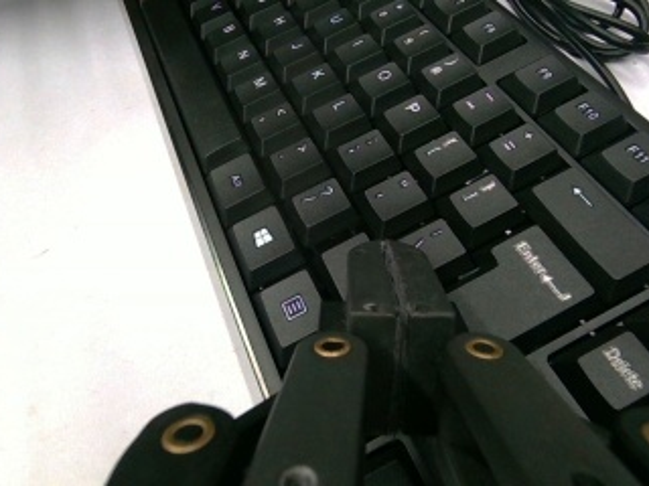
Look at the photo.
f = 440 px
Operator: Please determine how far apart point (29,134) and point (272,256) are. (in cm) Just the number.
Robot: 14.8
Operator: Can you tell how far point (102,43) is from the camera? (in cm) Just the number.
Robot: 22.3
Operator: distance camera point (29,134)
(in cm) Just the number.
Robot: 19.9
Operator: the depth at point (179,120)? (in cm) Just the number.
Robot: 16.4
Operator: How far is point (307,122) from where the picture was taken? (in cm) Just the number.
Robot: 15.0
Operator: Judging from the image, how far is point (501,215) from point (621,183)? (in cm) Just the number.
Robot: 3.2
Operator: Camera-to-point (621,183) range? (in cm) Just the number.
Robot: 11.1
